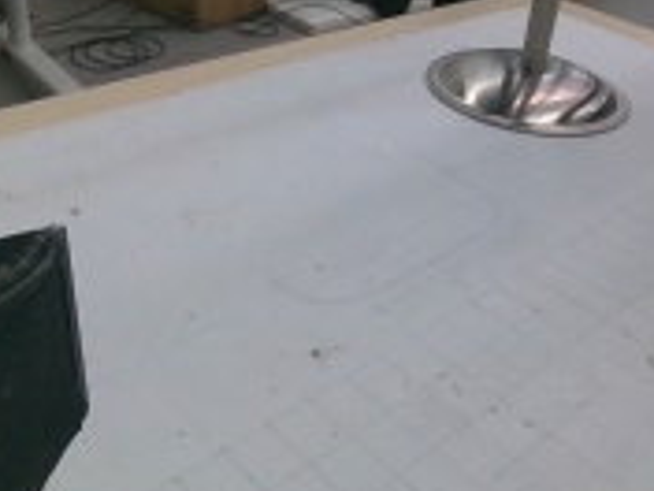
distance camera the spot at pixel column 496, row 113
534 mm.
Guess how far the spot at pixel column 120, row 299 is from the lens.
353 mm.
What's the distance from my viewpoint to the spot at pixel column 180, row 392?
310 mm.
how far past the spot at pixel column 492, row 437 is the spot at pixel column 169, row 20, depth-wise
2020 mm.
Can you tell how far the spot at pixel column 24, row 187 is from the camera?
424 mm.
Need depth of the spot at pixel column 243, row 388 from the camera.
314 mm.
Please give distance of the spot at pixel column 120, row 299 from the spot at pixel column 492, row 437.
166 mm.
